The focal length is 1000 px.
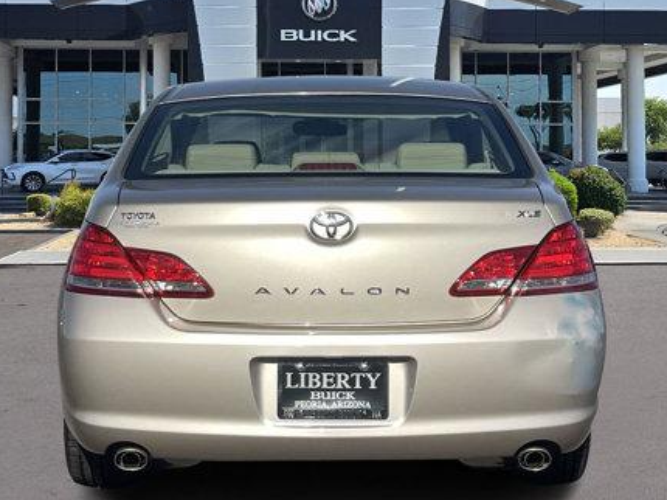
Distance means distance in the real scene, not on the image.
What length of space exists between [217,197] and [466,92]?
160 cm

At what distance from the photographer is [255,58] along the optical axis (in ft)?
87.5

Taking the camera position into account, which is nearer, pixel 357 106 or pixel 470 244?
pixel 470 244

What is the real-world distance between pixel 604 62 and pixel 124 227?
150ft

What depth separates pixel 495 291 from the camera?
3.55 metres

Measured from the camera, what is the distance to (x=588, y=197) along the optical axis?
70.8ft

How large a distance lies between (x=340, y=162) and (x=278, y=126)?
990 mm

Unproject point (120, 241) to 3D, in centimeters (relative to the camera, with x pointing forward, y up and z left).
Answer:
(356, 3, 76)

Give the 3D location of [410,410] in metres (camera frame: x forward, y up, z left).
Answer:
(3.49, -0.56, -0.27)

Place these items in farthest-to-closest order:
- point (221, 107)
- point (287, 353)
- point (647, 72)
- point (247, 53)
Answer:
1. point (647, 72)
2. point (247, 53)
3. point (221, 107)
4. point (287, 353)

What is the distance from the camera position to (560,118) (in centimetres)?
4249

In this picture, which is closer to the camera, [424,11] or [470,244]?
[470,244]

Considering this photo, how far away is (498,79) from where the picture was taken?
42029 mm

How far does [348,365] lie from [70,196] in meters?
19.4

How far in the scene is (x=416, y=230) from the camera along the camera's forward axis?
351 cm

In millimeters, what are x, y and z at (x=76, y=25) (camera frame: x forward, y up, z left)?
(32740, 7409, 8485)

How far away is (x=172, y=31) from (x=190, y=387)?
2794 cm

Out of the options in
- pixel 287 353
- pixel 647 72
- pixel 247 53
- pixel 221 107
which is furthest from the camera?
pixel 647 72

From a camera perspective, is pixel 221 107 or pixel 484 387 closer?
pixel 484 387

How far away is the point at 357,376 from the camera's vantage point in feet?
11.5

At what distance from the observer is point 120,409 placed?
3531 mm

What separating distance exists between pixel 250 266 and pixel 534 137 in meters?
38.8

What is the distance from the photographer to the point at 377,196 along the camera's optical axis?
3558mm
